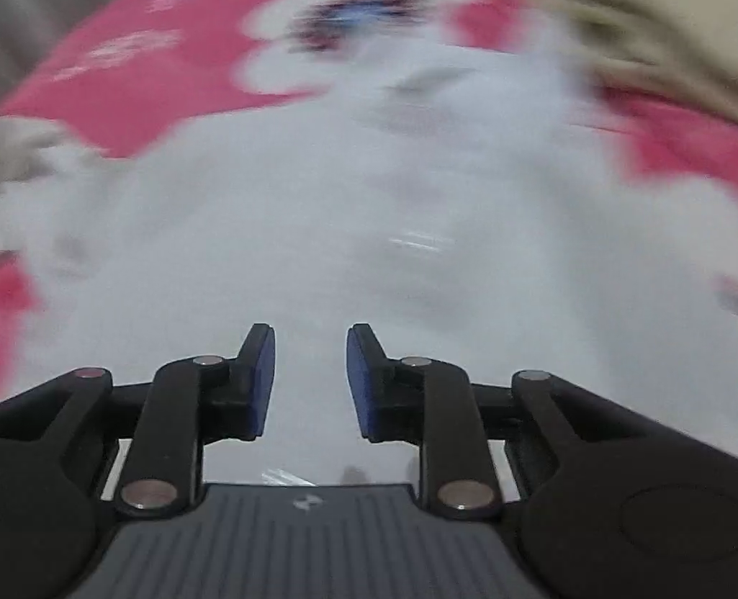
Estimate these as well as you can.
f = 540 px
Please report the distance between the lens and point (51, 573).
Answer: around 4.2 cm
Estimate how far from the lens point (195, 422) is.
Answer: around 7.8 cm
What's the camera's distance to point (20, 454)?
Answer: around 5.9 cm
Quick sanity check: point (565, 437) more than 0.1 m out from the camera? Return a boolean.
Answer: false
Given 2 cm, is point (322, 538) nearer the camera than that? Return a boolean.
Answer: false
